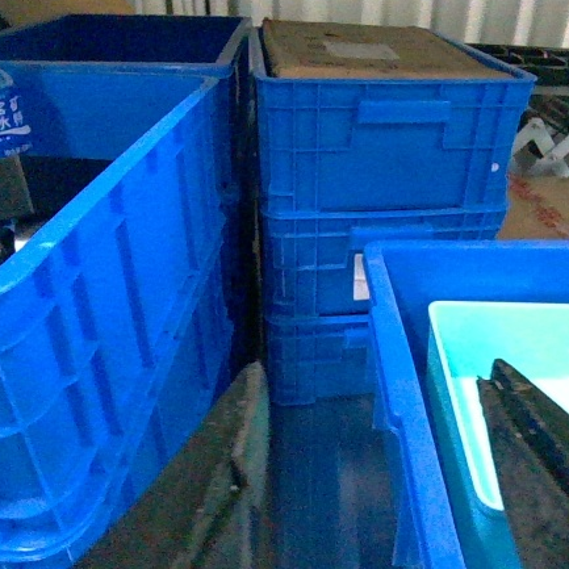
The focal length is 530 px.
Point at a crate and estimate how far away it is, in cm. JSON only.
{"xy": [346, 145], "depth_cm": 61.5}
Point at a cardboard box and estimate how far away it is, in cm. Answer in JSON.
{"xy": [305, 50], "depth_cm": 72.8}
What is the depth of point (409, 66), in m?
0.685
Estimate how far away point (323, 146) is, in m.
0.613
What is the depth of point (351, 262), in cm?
68.6
